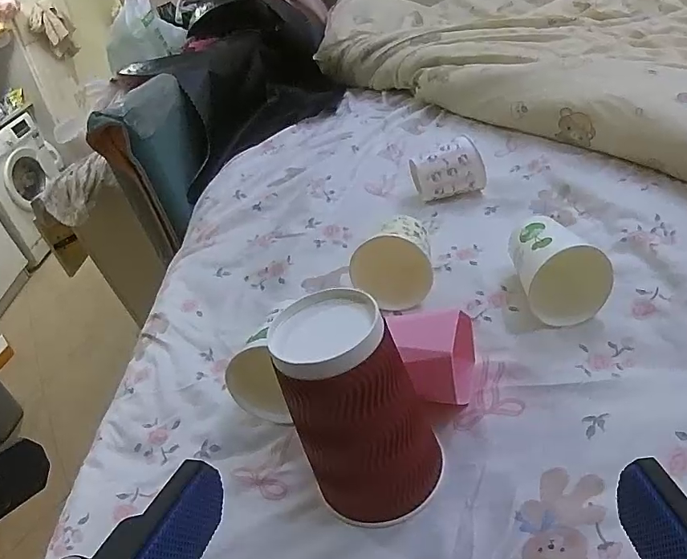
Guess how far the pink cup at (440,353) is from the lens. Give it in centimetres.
I'd estimate 29.5 centimetres.
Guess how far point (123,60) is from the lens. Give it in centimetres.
I'd estimate 114.1 centimetres.
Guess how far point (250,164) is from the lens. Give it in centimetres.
I'd estimate 76.7 centimetres.
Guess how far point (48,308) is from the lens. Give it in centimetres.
I'd estimate 194.1 centimetres.
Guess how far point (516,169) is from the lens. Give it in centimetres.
I'd estimate 55.6 centimetres.
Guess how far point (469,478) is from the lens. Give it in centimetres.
I'd estimate 27.5 centimetres.
